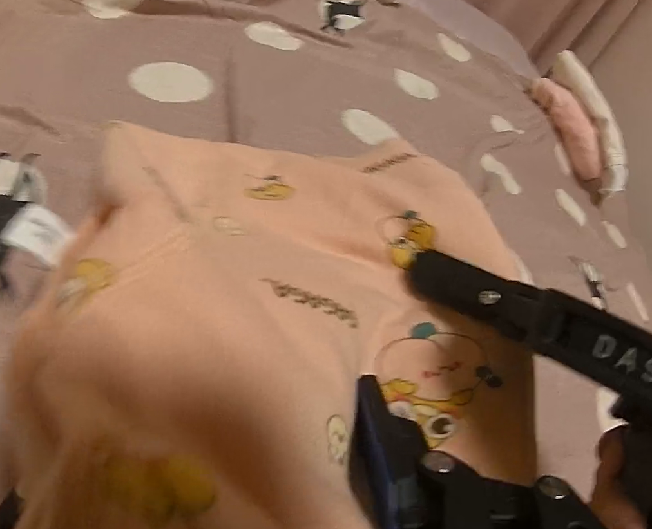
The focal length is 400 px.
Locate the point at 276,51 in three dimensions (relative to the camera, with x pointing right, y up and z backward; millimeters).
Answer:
(-48, 229, -375)

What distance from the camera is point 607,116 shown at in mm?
567

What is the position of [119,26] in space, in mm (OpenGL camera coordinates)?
(-192, 235, -291)

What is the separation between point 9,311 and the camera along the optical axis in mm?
119

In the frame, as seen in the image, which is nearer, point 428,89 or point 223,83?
point 223,83

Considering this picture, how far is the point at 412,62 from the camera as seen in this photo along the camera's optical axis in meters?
0.510

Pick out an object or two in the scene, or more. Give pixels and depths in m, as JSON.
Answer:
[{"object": "mauve polka-dot bedspread", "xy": [177, 27], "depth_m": 0.328}]

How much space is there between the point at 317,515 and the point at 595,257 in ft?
1.807

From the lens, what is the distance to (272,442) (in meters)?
0.085

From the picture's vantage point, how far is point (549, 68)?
128.1cm

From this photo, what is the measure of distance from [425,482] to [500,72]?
28.89 inches

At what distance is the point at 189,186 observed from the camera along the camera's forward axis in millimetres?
152

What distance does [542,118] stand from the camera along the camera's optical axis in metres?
0.616

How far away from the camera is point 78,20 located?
0.268 m

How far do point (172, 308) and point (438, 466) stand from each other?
7.9cm

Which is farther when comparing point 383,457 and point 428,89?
point 428,89

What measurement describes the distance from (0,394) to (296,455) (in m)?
0.111

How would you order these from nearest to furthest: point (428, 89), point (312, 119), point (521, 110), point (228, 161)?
point (228, 161) → point (312, 119) → point (428, 89) → point (521, 110)
